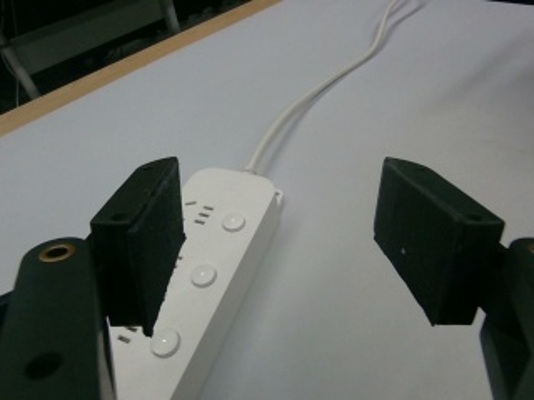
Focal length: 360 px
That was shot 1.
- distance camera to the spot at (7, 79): 68.9 in
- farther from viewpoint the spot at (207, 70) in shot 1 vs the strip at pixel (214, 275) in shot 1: The spot at (207, 70) in shot 1
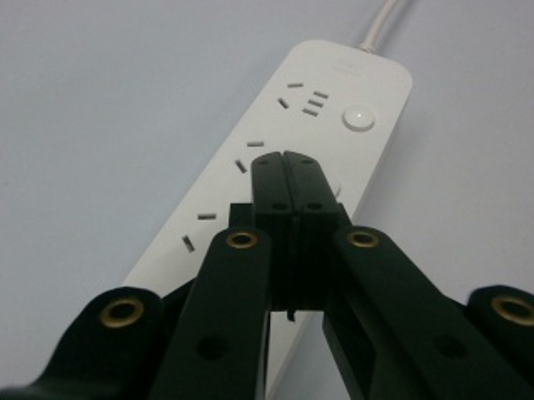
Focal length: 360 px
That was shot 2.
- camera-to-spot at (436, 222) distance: 7.2 in
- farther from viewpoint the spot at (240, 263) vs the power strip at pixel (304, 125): The power strip at pixel (304, 125)
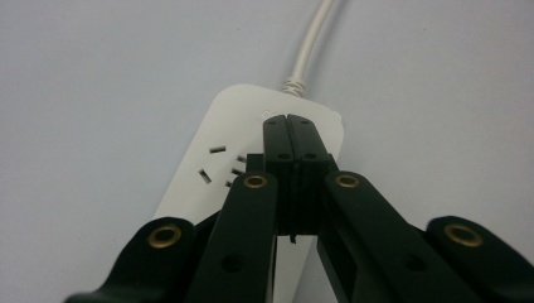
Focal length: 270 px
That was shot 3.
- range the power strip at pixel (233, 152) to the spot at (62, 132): 5.2 in
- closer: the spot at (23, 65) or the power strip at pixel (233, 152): The power strip at pixel (233, 152)
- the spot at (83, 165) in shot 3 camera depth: 6.8 in
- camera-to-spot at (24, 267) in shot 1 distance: 2.7 in
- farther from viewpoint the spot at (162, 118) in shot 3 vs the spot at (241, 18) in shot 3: The spot at (241, 18) in shot 3
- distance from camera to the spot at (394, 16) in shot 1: 21.2 in
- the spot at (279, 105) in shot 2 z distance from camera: 7.4 in
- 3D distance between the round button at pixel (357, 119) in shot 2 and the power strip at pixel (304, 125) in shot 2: 1.0 in
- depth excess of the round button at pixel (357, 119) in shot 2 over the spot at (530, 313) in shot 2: 4.6 in
